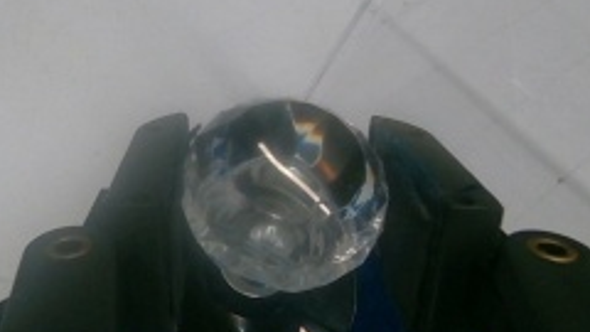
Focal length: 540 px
[INFO] estimated width of the crystal knob located at 283,195: 0.033 m
[INFO] the crystal knob located at 283,195 depth: 0.085 m
